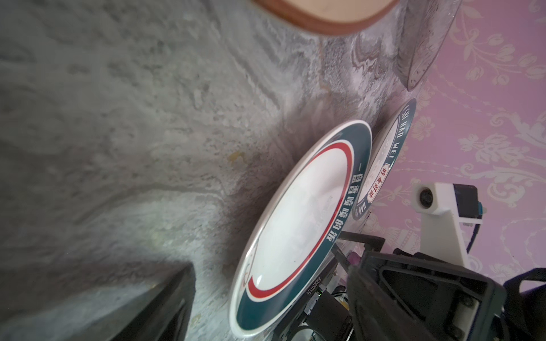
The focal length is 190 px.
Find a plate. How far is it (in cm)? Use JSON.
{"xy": [393, 141], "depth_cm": 32.5}
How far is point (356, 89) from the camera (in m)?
0.156
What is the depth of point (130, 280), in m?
0.074
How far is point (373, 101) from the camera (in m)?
0.197
